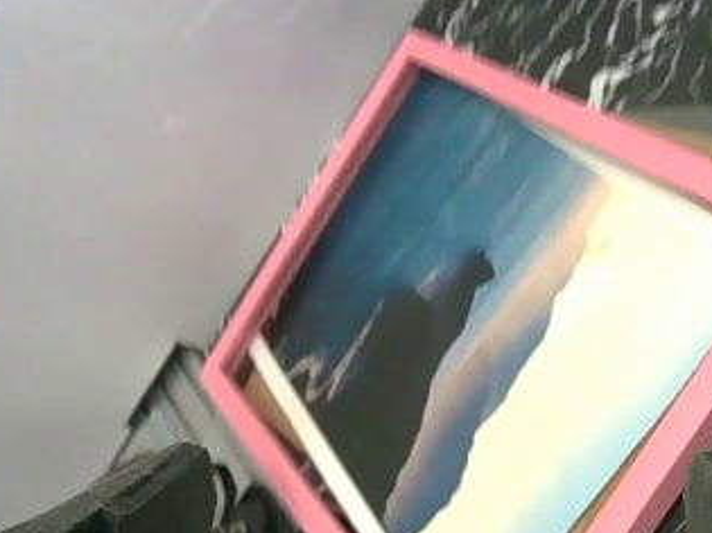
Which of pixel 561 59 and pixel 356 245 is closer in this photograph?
pixel 561 59

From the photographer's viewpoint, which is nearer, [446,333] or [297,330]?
[446,333]

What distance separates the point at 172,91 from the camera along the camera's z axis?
828mm

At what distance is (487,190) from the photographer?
69.0cm

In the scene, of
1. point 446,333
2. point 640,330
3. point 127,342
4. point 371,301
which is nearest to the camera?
point 640,330

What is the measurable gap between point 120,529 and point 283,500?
61.0cm

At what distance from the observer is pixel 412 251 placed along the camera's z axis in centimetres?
72.6

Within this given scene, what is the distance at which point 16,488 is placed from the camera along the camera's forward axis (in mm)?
915

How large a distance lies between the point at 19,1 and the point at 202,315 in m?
0.303

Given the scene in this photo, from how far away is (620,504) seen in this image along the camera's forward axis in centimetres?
47.9

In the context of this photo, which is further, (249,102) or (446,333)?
(249,102)

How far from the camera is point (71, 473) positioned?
3.062 ft

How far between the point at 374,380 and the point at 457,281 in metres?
0.094

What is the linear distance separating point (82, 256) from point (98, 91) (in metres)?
0.138

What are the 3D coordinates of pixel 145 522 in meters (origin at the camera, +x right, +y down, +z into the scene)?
(-0.026, 0.032, 0.124)

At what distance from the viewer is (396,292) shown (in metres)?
0.721

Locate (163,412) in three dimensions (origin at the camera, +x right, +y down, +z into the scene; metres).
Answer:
(-0.171, 0.133, 0.911)

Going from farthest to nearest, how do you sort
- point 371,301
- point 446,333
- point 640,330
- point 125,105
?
point 125,105, point 371,301, point 446,333, point 640,330

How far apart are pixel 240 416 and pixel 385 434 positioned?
0.553 feet

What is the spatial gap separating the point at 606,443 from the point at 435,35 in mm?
423

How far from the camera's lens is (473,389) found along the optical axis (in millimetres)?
620

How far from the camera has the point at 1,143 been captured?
31.18 inches

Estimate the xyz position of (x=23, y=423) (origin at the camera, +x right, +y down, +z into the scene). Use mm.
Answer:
(-286, 139, 892)
